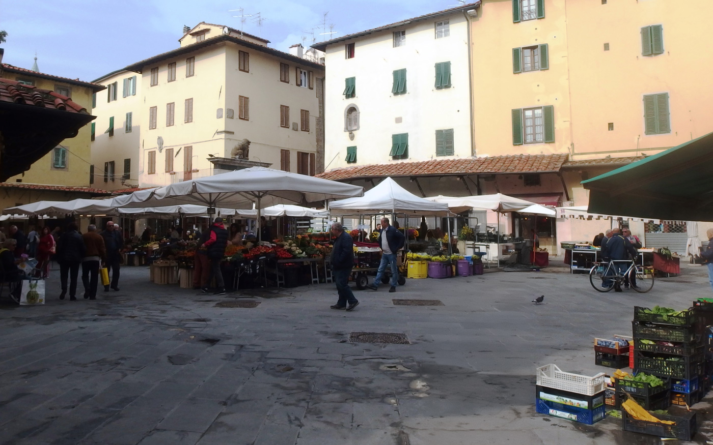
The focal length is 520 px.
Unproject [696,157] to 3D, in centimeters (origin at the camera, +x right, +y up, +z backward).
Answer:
(238, 45, -365)

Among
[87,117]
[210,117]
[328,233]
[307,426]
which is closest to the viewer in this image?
[307,426]

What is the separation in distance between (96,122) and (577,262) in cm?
3454

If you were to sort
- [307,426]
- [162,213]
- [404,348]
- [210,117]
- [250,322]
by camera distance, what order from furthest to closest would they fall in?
[210,117]
[162,213]
[250,322]
[404,348]
[307,426]

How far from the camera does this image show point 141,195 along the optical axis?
12.2 meters

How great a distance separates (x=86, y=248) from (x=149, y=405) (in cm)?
720

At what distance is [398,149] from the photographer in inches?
1019

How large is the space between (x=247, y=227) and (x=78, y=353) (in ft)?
80.5

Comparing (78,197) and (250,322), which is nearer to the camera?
(250,322)

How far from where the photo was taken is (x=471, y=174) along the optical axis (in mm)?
22797

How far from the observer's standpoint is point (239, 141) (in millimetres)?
29344

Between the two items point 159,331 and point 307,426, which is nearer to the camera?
point 307,426

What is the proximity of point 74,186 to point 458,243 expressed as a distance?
23293mm

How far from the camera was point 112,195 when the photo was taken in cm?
3123

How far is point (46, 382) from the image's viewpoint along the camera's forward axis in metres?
4.70

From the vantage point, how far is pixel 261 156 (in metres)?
30.5

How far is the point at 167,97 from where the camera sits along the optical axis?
31.9 metres

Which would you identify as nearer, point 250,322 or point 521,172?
point 250,322

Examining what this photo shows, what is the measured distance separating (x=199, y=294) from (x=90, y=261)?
2.19 meters

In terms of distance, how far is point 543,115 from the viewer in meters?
22.6

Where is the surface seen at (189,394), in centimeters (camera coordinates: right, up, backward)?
(-142, -146, -443)

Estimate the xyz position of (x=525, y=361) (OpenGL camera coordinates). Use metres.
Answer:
(1.83, -1.50, -5.65)

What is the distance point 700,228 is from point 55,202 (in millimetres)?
23838
